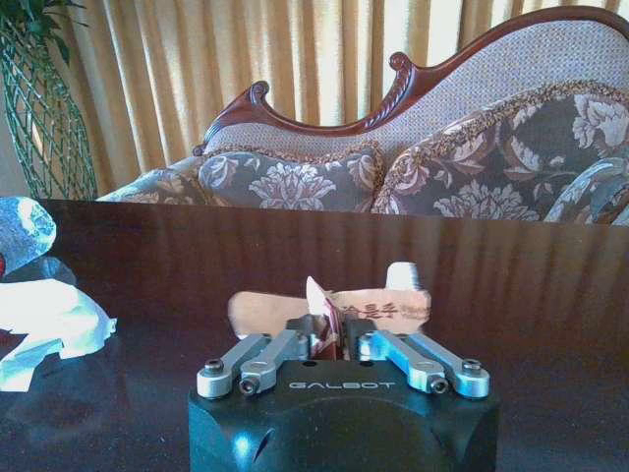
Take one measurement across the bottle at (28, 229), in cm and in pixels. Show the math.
True span ≈ 6.5 cm
Opposite edges: (28, 198), (28, 264)
Span in pixels = 264 - 198 = 66 px
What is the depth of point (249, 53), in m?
2.05
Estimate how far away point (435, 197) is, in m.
1.24
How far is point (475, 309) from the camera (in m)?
0.27
